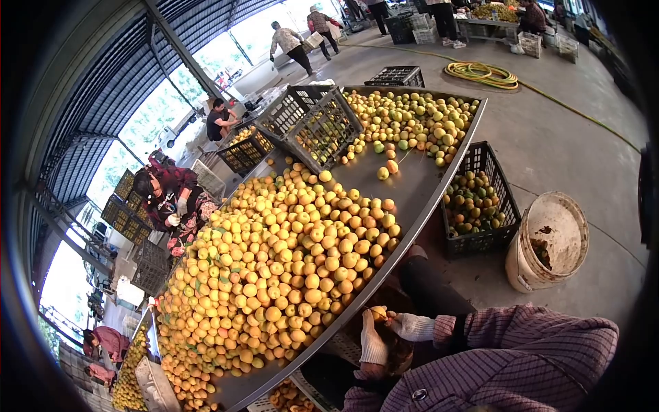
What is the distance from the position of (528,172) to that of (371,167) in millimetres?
944

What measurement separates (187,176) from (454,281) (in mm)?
1789

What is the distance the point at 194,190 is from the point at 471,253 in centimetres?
178.9

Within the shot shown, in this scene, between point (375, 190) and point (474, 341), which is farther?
point (375, 190)

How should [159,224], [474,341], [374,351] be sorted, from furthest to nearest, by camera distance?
[159,224] → [374,351] → [474,341]

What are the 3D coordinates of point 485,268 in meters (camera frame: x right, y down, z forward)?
(0.680, 0.325, 0.725)

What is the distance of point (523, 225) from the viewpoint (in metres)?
0.47

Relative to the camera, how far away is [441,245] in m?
0.89

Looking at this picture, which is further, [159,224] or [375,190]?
[159,224]

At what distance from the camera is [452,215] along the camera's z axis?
2.923 ft

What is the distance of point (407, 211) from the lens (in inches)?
26.58

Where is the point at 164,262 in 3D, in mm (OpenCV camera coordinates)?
(-1567, 618, 1400)

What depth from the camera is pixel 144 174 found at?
1.00 meters

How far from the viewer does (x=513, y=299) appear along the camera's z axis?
58.5 cm

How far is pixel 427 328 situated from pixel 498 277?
622 mm

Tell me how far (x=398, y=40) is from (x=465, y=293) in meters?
3.28

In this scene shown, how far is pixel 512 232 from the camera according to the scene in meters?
0.62

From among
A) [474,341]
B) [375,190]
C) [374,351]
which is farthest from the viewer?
[375,190]

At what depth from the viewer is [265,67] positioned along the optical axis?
3.87m

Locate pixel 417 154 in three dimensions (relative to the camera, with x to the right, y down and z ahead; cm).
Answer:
(34.1, -17.1, 80.6)

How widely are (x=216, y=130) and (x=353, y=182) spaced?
300.6 cm

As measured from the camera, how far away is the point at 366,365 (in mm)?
366
